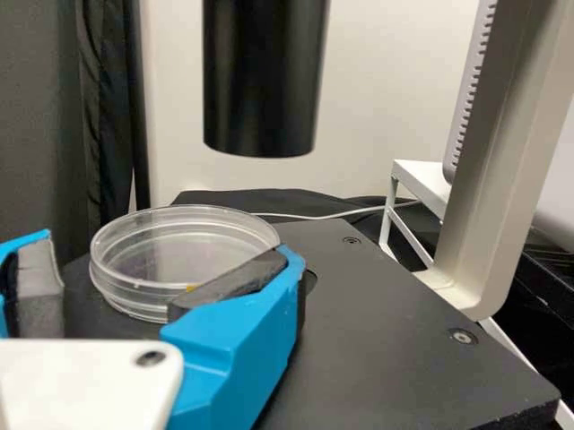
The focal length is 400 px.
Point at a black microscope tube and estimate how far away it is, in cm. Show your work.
Position in the image: (259, 81)
Opposite edges: (204, 79), (320, 79)
Size in the image = 320 - 204 = 116 px
Real size ~ 3.8 cm
Distance = focal length * real size / size in the image = 400 * 3.8 / 116 = 13.1 cm
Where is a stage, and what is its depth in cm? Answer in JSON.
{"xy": [385, 331], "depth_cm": 16.3}
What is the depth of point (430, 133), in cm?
72.6
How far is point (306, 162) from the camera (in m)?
0.734
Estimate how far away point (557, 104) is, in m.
0.169
